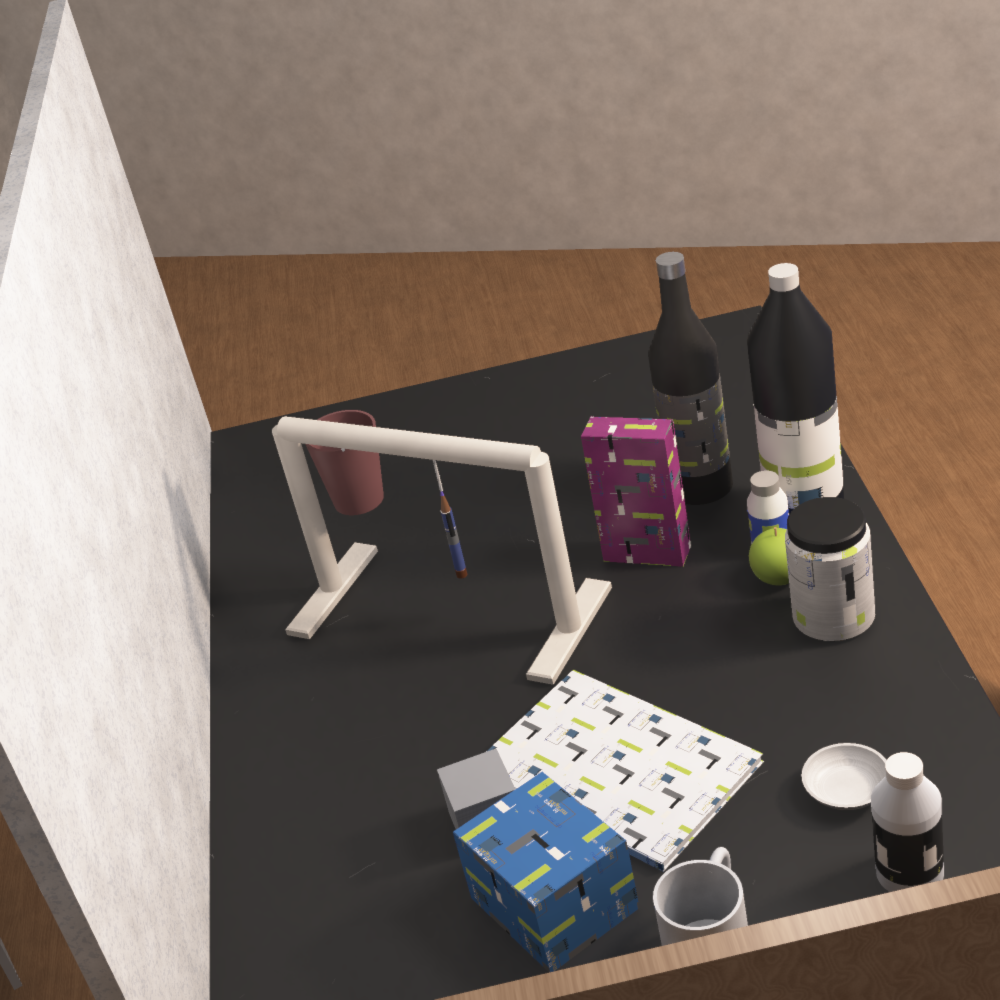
point-to-point distance the surface at [267, 443]–the bowl at [843, 775]	0.97 m
the surface at [496, 854] range from camera	1.44 m
the jar at [830, 569] or the surface at [578, 422] farther away	The surface at [578, 422]
real distance the box at [547, 870] to the book at [628, 764]	0.22 m
